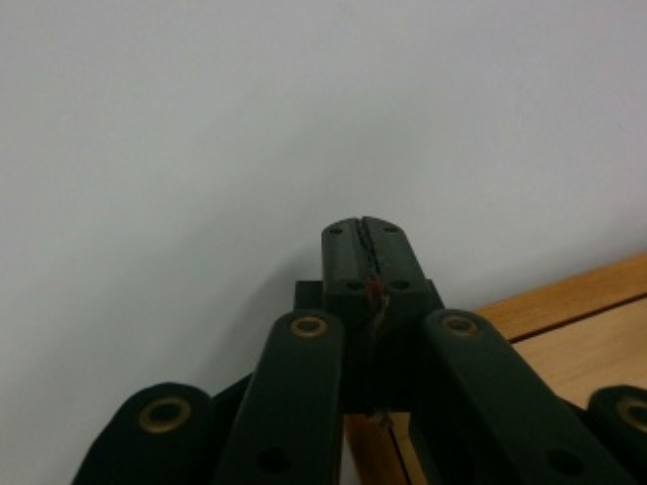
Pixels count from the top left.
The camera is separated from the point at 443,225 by 131 millimeters.
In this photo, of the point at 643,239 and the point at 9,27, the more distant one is the point at 9,27.
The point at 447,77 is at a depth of 153 millimeters.
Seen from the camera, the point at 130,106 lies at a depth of 157 millimeters.
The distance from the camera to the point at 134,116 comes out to 155 millimeters.
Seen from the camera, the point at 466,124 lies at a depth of 145 millimeters.
